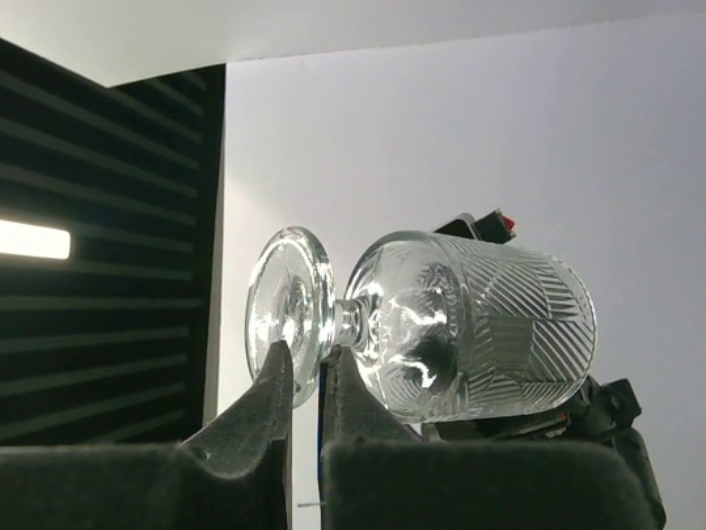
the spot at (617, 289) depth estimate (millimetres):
755
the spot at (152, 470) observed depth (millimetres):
31
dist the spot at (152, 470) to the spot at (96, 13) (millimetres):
928
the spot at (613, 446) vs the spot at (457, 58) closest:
spot at (613, 446)
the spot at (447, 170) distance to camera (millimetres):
838
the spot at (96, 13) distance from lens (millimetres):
781
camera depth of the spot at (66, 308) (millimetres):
2197
